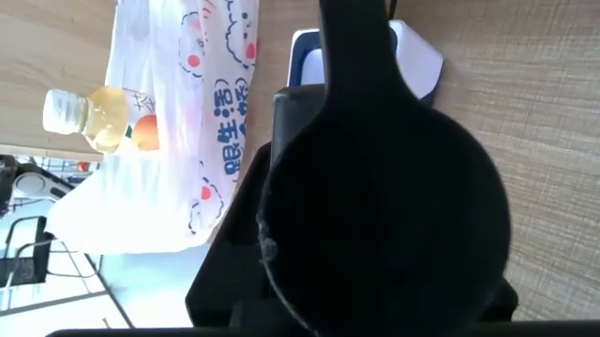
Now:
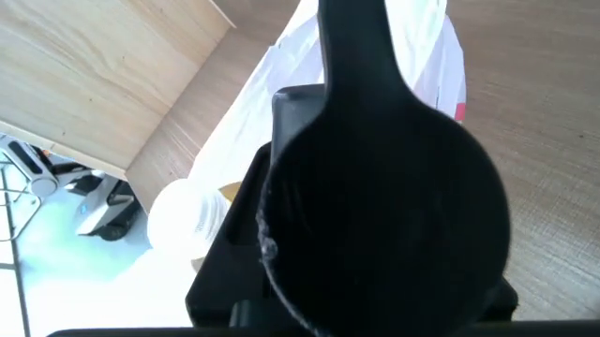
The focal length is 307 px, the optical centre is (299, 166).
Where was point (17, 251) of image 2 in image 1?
[104, 279]
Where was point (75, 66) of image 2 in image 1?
[31, 88]
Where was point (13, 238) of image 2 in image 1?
[97, 271]
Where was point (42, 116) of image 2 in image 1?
[28, 133]
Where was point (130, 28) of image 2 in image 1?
[56, 43]
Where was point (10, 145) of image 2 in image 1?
[53, 193]
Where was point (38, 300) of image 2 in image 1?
[133, 308]
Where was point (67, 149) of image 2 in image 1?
[60, 152]
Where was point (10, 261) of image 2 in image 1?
[102, 288]
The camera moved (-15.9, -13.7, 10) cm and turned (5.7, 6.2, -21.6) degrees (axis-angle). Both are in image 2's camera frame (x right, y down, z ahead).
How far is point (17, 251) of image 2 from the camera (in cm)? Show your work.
Match in image 1: (104, 279)
Lens distortion: small
With the camera's turn undone = (104, 279) rotated by (-5.7, -6.2, 21.6) degrees = (8, 228)
Parallax in y = 228 − 251 = -23 px
Pixels from centre = 228 − 166 = 62 px
Depth = (focal length × move down − pixels from centre × move ahead) / parallax = (307 × (-13.7) − 62 × 10) / (-23) = (-4205.9 − 620) / (-23) = -4825.9 / (-23) = 209.8 cm
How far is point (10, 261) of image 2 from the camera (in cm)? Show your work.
Match in image 1: (102, 288)
Lens distortion: small
With the camera's turn undone = (102, 288) rotated by (-5.7, -6.2, 21.6) degrees = (1, 237)
Parallax in y = 237 − 261 = -24 px
Pixels from centre = 237 − 166 = 71 px
Depth = (focal length × move down − pixels from centre × move ahead) / parallax = (307 × (-13.7) − 71 × 10) / (-24) = (-4205.9 − 710) / (-24) = -4915.9 / (-24) = 204.8 cm
